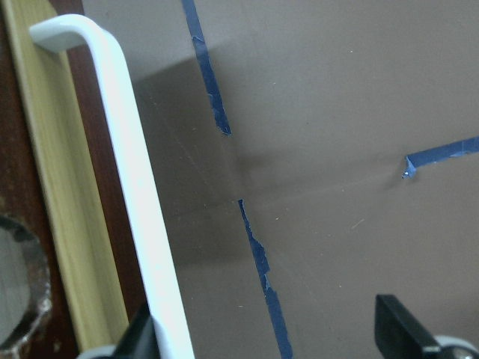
Sideways move to line up with the white handle at (x=62, y=33), please. Measure in meters.

0.090 meters to the left

Please tell me the depth of the white handle at (x=62, y=33) as seen from the camera. Measure in meters.

around 0.152 meters

vertical offset of the white handle at (x=62, y=33) from the tool axis in the gripper's frame (meters)?

0.122 meters up

